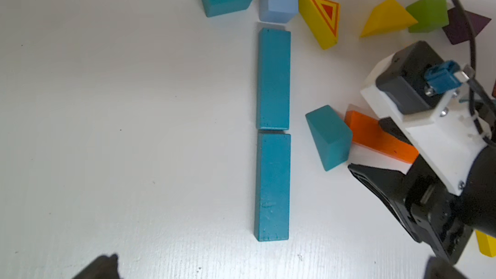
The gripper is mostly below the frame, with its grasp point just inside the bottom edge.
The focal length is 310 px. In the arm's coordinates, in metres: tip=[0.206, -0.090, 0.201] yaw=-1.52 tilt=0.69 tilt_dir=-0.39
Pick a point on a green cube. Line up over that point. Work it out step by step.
Green cube: pixel (427, 10)
Spot straight below the gripper: (199, 190)
Error right in the image ≈ 0.234 m
Error up in the image ≈ 0.172 m
Image right, in the arm's axes = (cos(yaw), sin(yaw)) = (cos(-1.52), sin(-1.52)) = (0.051, -0.999)
Image up, in the arm's axes = (-sin(yaw), cos(yaw)) = (0.999, 0.051)
Move = error right * image right + error up * image up = 0.234 * (0.051, -0.999) + 0.172 * (0.999, 0.051) = (0.184, -0.225) m
Goal = tip + move = (0.206, -0.090) + (0.184, -0.225) = (0.390, -0.315) m
Distance to move = sqrt(0.184^2 + (-0.225)^2) = 0.291 m
Lined up before the move (within 0.02 m)? 0.291 >= 0.02, so no
